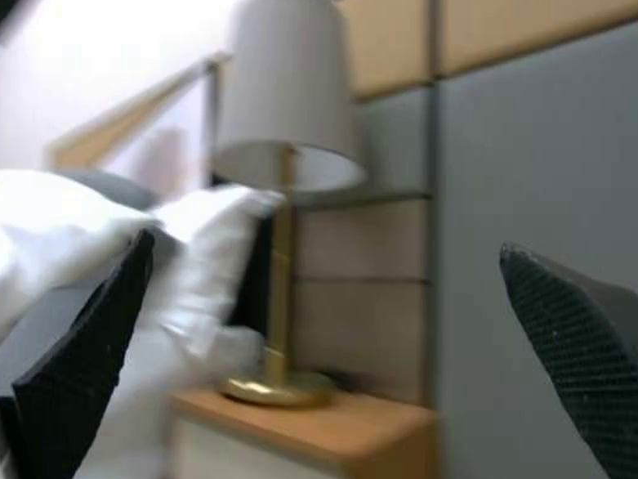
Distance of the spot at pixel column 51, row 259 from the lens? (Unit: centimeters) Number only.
60.8
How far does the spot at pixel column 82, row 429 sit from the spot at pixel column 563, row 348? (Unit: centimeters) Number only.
11.3
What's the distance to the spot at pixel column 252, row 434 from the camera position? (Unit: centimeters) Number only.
60.2
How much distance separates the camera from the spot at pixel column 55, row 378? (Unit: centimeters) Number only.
7.4
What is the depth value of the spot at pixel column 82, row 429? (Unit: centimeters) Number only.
8.3
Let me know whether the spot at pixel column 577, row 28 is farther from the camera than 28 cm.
Yep.
